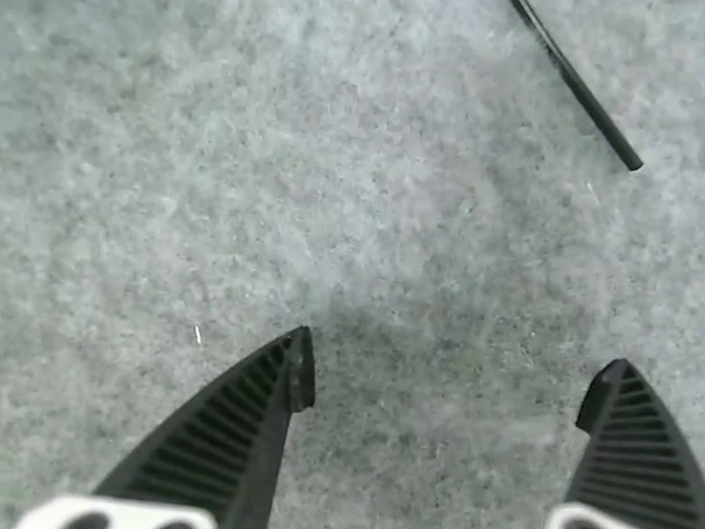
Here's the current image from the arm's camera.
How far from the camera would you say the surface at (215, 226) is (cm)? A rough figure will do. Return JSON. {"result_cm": 14}
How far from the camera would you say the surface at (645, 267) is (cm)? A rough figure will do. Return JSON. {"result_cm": 16}
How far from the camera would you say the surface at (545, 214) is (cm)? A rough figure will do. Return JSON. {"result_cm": 15}
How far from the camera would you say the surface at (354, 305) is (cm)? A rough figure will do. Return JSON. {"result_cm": 14}
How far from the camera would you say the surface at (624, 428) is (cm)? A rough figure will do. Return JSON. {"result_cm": 10}
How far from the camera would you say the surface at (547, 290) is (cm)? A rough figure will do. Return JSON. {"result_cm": 15}
